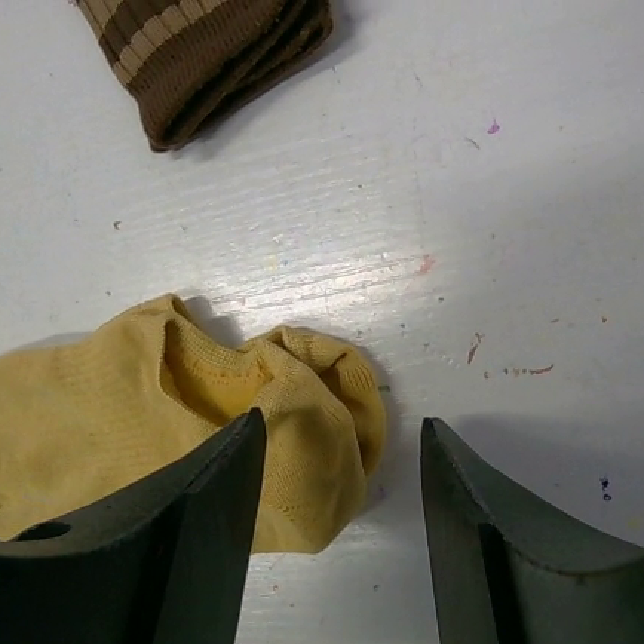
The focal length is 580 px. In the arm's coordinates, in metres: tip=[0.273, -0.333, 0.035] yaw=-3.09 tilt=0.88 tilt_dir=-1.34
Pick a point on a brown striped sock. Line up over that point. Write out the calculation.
Brown striped sock: pixel (193, 60)
Going straight down, the gripper lands at: (355, 421)
Offset right in the picture: about -0.047 m
Offset up in the picture: about 0.103 m
Picture right, in the arm's axes = (cos(yaw), sin(yaw)) = (cos(-3.09), sin(-3.09)) = (-0.999, -0.052)
Picture up, in the arm's axes = (-sin(yaw), cos(yaw)) = (0.052, -0.999)
Move = offset right * picture right + offset up * picture up = -0.047 * (-0.999, -0.052) + 0.103 * (0.052, -0.999) = (0.052, -0.100) m
Target = tip + move = (0.273, -0.333) + (0.052, -0.100) = (0.325, -0.433) m
Length of the move = sqrt(0.052^2 + (-0.100)^2) = 0.113 m
Already lined up (within 0.02 m)? 0.113 >= 0.02, so no
